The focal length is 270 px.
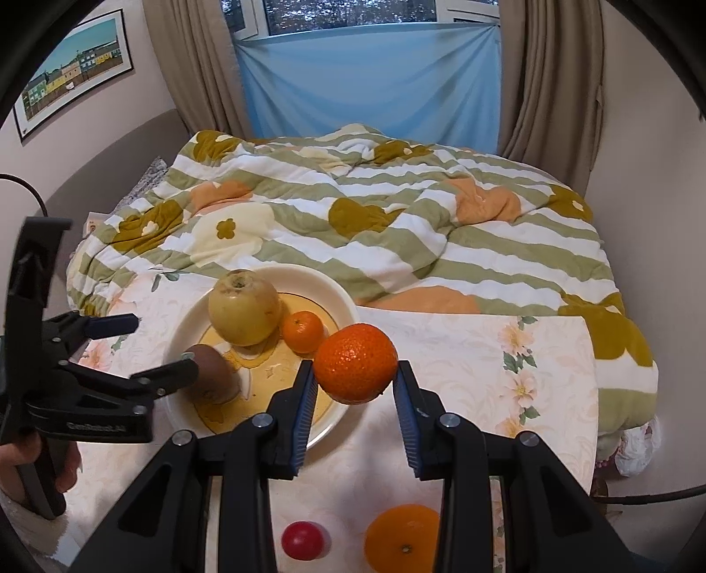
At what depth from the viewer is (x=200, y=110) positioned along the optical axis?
3.446 feet

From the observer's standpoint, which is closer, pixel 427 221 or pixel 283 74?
pixel 427 221

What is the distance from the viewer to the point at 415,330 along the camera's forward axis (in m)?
0.265

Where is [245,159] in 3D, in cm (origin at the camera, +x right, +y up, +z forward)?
(-36.2, 47.2, 76.4)

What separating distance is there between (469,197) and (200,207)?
857 millimetres

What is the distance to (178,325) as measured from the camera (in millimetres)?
243

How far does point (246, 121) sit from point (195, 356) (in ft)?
4.846

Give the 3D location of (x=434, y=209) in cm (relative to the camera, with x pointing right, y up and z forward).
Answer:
(19.0, 21.6, 59.2)

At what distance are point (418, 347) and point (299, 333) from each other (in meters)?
0.108

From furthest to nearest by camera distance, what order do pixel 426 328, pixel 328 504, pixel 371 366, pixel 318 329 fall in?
pixel 426 328
pixel 318 329
pixel 328 504
pixel 371 366

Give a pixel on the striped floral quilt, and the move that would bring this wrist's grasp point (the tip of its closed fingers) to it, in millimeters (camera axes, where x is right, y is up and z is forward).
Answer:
(397, 238), offset (84, 158, 385)

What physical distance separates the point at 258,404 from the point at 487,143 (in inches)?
56.59

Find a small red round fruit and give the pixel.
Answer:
[302,540]

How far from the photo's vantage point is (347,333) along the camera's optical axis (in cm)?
11.2

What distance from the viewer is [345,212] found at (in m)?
0.629

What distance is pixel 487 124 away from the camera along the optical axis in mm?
988

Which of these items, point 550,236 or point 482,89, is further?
point 482,89

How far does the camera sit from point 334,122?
3.983ft

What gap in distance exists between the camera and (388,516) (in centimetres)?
13.4

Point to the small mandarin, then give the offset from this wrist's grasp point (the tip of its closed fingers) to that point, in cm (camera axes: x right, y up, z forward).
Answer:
(355, 362), offset (0.0, 1.3, -2.8)
